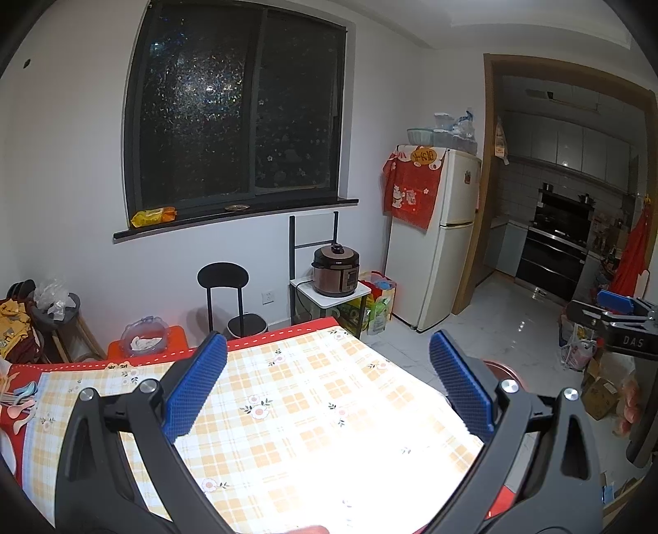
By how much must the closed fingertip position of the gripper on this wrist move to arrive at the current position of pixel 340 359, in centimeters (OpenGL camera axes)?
(3.0, -21.8, -50.6)

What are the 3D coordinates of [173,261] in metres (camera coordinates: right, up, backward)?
(-0.840, 0.012, -1.185)

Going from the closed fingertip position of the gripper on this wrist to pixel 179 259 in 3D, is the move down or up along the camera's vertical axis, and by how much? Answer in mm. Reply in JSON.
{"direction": "up", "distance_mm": 57}

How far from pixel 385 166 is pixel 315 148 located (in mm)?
538

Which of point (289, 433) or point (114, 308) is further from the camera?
point (114, 308)

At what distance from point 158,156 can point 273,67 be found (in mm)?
878

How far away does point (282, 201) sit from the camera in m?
1.584

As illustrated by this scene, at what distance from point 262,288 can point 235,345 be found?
97.7 centimetres

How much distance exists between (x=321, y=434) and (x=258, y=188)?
1411 mm

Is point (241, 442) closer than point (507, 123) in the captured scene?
Yes

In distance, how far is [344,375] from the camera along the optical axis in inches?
23.05

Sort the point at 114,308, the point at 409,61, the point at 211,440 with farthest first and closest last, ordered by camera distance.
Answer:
the point at 409,61 → the point at 114,308 → the point at 211,440

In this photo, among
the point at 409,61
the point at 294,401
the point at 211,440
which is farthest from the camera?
the point at 409,61

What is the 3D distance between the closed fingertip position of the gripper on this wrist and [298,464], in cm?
41.3

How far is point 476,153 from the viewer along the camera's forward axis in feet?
5.152

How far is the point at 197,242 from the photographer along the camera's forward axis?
48.82 inches

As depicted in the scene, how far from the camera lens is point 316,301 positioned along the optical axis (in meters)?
1.461

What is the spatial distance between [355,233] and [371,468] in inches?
66.26

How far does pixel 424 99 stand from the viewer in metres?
1.799

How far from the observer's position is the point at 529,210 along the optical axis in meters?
2.684

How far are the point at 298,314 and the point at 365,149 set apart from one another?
1291 mm

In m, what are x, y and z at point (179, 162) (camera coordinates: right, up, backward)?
(-0.820, 0.552, -1.132)

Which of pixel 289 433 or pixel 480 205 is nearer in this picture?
pixel 289 433

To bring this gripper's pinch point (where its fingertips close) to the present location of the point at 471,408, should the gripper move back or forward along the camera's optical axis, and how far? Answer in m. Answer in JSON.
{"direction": "back", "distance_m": 0.063}

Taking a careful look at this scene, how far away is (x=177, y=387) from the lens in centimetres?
6.7

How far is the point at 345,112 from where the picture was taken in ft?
5.157

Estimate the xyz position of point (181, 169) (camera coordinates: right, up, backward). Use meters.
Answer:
(-0.810, 0.520, -1.154)
